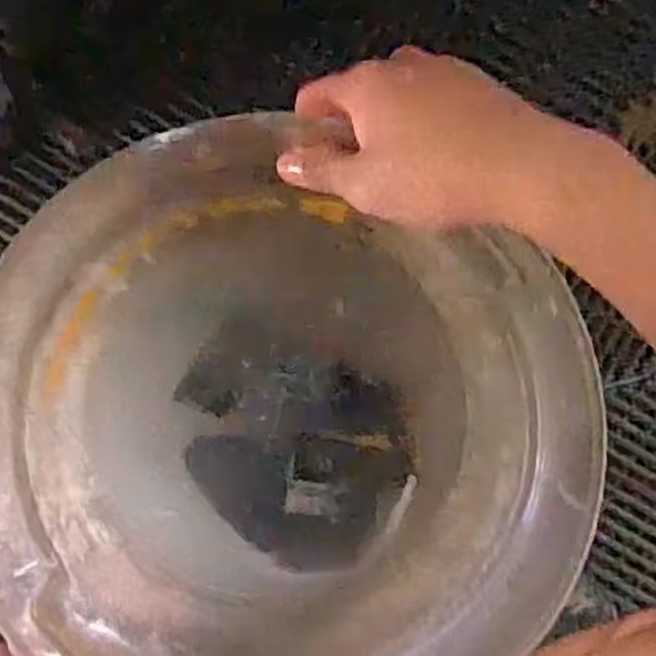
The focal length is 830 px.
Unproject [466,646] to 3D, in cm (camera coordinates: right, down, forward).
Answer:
(7.4, 16.9, 43.0)

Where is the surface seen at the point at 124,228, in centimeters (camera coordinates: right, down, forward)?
(-11.4, -5.5, 47.1)

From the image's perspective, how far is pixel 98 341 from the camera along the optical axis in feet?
1.838

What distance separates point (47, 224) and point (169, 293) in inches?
7.01

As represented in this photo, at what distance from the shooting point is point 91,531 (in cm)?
52.4

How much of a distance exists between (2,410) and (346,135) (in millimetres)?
229

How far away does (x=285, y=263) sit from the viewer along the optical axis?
0.573 meters

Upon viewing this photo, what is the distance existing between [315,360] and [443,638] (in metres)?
0.212

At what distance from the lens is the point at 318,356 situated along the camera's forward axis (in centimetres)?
58.0

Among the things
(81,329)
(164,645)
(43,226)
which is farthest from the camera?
(81,329)

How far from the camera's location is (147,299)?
1.873 feet

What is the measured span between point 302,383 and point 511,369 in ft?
0.503

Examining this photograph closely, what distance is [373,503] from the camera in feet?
1.946

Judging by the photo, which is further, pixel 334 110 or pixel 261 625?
pixel 261 625

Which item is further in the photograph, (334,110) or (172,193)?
(172,193)

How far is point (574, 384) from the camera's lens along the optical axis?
1.370 feet

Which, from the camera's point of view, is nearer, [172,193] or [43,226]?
[43,226]

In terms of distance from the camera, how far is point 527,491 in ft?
1.535

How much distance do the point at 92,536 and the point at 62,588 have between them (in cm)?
8.1

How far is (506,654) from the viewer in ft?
1.332

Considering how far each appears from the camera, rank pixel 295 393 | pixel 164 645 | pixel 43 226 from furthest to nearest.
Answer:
pixel 295 393
pixel 164 645
pixel 43 226

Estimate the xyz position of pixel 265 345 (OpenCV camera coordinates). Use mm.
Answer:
(-44, 13, 580)

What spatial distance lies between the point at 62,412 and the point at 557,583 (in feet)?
1.046
